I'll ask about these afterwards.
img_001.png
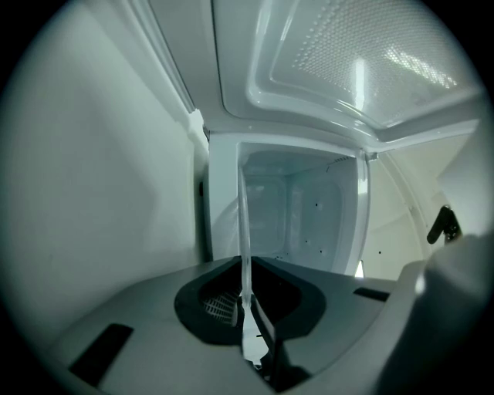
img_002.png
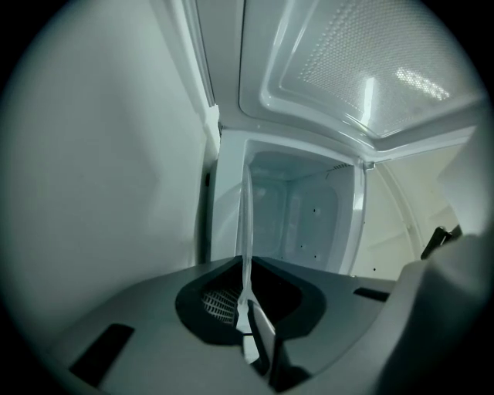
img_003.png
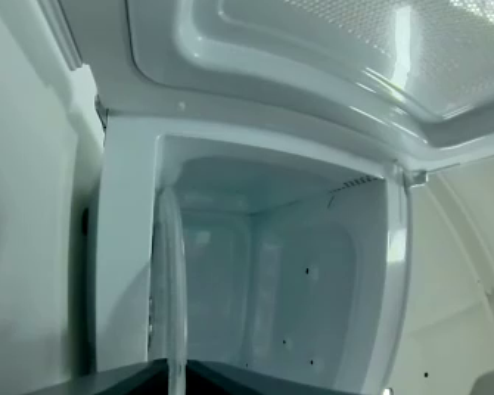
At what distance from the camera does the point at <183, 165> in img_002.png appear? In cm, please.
8.7 centimeters
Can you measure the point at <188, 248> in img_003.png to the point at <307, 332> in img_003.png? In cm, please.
21.8 centimeters
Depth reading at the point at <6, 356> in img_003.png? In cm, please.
3.3 centimeters
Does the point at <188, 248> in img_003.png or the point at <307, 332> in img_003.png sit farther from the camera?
the point at <188, 248> in img_003.png
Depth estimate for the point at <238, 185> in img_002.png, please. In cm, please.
12.1 centimeters
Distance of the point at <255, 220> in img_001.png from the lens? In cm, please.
37.1 centimeters
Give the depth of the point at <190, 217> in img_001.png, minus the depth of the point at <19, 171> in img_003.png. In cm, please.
5.6 centimeters
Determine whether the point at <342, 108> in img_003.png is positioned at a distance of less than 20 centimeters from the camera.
yes
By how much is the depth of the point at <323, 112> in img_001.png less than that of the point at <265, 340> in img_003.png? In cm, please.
24.8 centimeters
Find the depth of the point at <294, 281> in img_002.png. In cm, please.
6.0 centimeters
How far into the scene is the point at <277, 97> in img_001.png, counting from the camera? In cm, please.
6.3 centimeters
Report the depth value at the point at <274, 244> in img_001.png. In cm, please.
37.4 centimeters
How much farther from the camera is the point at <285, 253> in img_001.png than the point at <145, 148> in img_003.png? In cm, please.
25.2 centimeters
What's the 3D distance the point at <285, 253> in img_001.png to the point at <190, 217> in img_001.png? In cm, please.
35.4 centimeters
